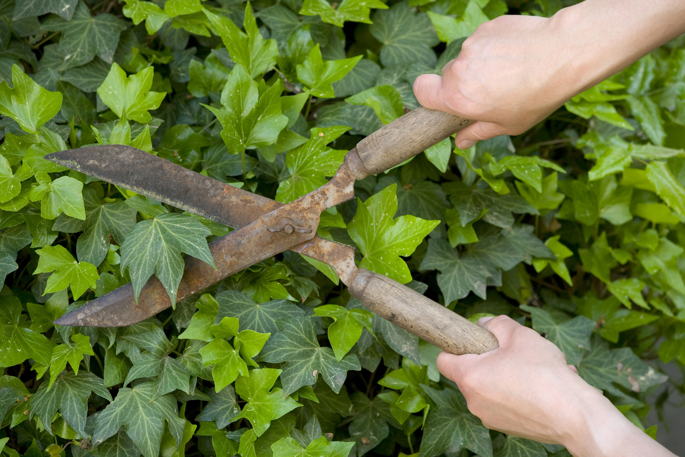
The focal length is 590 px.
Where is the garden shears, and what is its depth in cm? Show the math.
Location: (274, 230)
Opposite edges: (48, 158), (494, 336)
Apparent size = sqrt((494 - 48)^2 + (336 - 158)^2) = 480 px
Actual size ≈ 44.9 cm
Distance = focal length * actual size / apparent size = 590 * 44.9 / 480 = 55.2 cm
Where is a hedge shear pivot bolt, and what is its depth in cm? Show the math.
Location: (289, 227)
Opposite edges: (267, 227), (311, 229)
Apparent size = sqrt((311 - 267)^2 + (229 - 227)^2) = 44 px
Actual size ≈ 4.1 cm
Distance = focal length * actual size / apparent size = 590 * 4.1 / 44 = 55.0 cm
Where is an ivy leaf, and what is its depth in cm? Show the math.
Location: (305, 356)
Opposite edges: (271, 337), (344, 379)
Apparent size = sqrt((344 - 271)^2 + (379 - 337)^2) = 84 px
Actual size ≈ 8.3 cm
Distance = focal length * actual size / apparent size = 590 * 8.3 / 84 = 58.3 cm
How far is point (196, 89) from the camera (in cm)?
69.7
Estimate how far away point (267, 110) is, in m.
0.62
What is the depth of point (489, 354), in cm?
52.9
